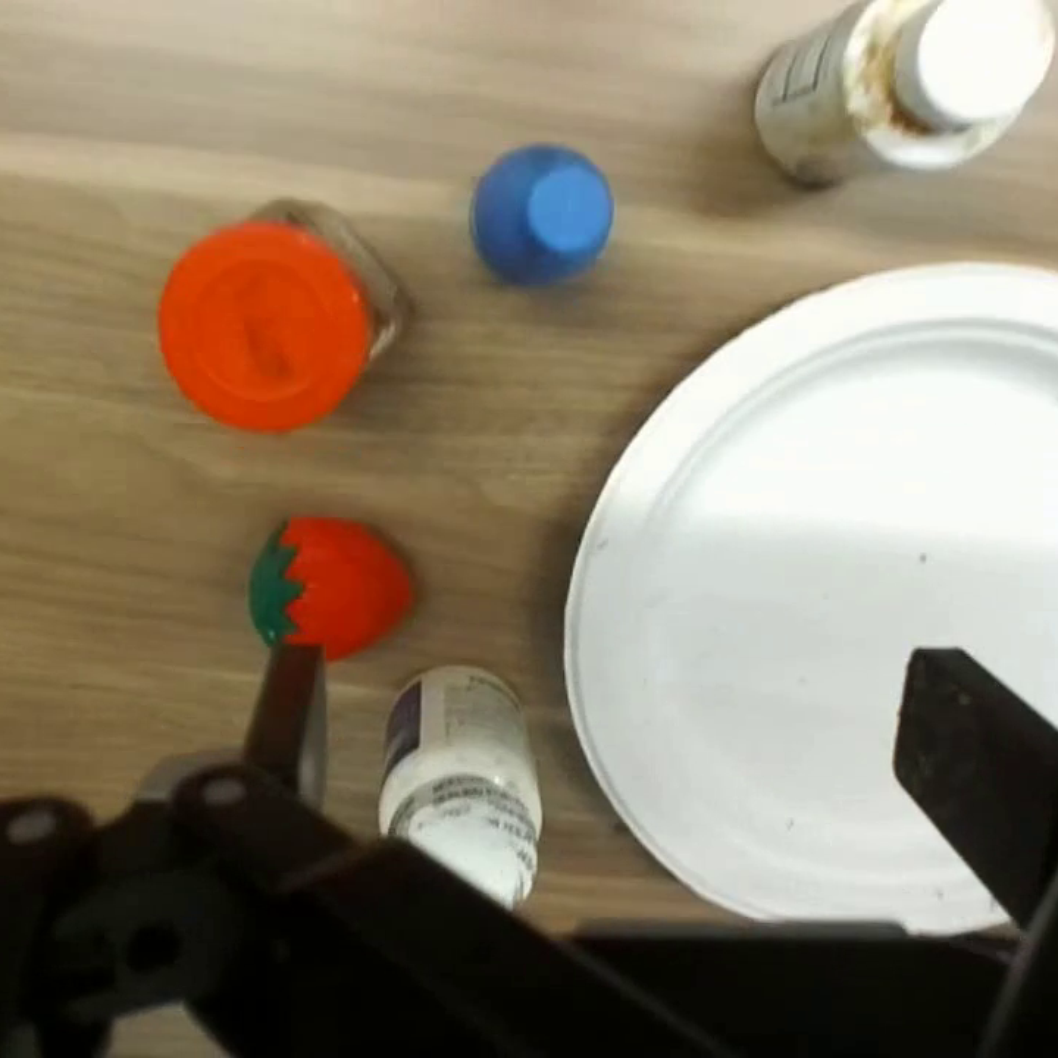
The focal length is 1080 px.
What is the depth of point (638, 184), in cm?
31.3
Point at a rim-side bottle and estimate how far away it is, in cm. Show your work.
Position in the image: (468, 766)
Endpoints: (384, 775), (540, 793)
Size in the image = sqrt((540 - 384)^2 + (793 - 775)^2) = 157 px
Real size: about 4.4 cm
Distance from the camera = focal length * real size / size in the image = 1080 * 4.4 / 157 = 30.3 cm
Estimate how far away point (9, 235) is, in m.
0.32
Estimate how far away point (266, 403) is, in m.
0.23
